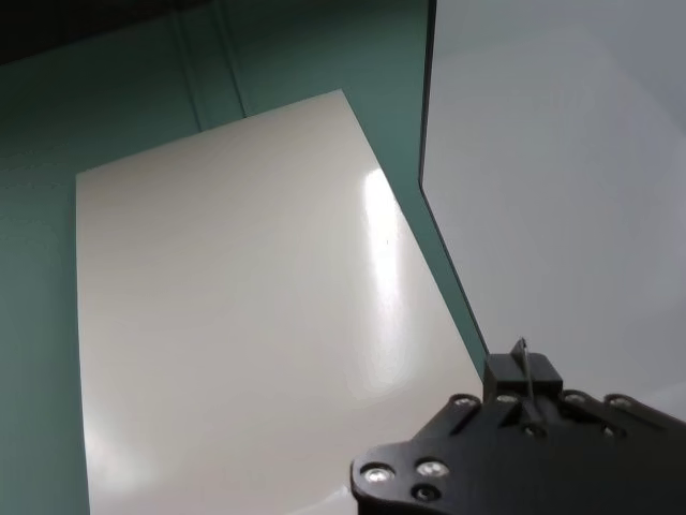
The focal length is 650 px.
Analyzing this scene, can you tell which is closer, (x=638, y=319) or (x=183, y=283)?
(x=638, y=319)

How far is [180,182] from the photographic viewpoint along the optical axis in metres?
1.730

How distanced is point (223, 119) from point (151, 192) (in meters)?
0.375

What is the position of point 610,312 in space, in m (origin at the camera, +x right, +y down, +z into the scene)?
(0.183, 0.033, 0.463)

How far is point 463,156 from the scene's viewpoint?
2.324 feet

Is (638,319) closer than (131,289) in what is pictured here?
Yes

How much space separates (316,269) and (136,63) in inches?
43.18

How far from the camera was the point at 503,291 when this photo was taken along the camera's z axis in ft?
2.351

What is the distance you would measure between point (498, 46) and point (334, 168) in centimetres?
118.5

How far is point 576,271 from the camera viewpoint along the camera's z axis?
0.501 metres

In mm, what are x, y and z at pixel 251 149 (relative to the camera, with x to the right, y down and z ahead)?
(-276, -319, 1773)

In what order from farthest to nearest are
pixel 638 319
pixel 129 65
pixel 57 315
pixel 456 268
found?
1. pixel 129 65
2. pixel 57 315
3. pixel 456 268
4. pixel 638 319

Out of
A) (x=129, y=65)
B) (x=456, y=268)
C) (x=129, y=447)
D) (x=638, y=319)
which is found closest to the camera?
(x=638, y=319)

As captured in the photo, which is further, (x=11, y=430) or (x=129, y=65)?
(x=129, y=65)

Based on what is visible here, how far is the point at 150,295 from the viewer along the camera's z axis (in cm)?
152.0

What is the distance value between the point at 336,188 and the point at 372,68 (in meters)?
0.555

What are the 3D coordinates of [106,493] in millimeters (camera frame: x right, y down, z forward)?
(-470, 433, 1252)

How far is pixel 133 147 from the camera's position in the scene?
1.959m

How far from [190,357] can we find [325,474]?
0.406 metres

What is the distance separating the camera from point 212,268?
154.2 cm

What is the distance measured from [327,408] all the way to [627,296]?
3.002ft

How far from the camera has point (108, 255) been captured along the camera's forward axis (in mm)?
1617

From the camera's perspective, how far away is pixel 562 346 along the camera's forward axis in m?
0.582
